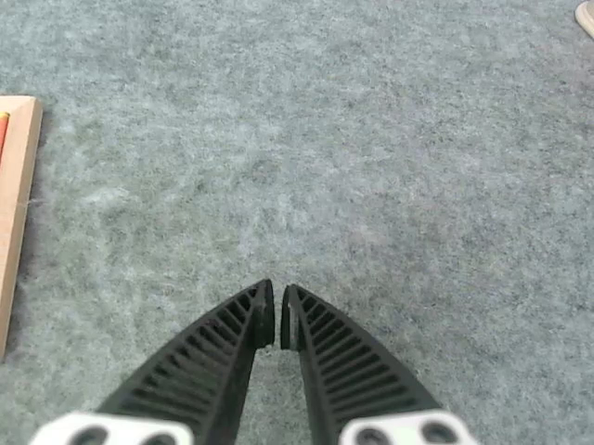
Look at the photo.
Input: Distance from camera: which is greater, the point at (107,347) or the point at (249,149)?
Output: Farther: the point at (249,149)
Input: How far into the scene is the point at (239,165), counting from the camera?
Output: Maybe 0.200 meters.
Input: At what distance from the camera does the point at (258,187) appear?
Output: 0.196 meters from the camera.
